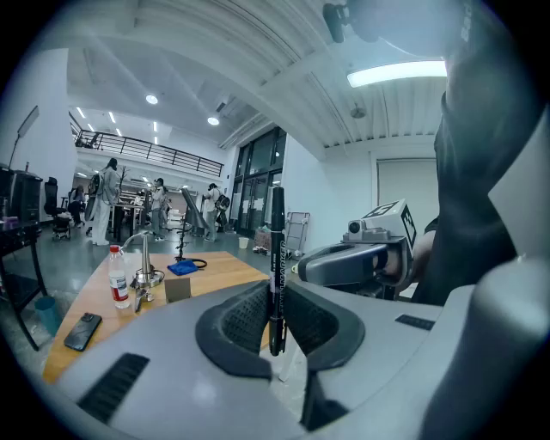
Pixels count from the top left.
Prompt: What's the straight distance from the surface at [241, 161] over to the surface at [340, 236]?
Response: About 552 cm.

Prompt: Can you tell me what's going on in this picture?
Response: A gripper holds a black marker upright near a wooden table with a bottle, a phone and a metal faucet on it, while people stand in the background of a large indoor space.

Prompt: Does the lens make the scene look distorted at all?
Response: Yes, a fisheye look with dark corners

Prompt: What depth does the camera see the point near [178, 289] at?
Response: Approximately 33 cm.

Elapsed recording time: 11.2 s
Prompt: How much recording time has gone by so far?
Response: 11.2 s

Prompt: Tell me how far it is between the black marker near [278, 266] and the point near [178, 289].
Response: They're about 44 cm apart.

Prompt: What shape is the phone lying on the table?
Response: It is a flat rectangle with rounded corners.

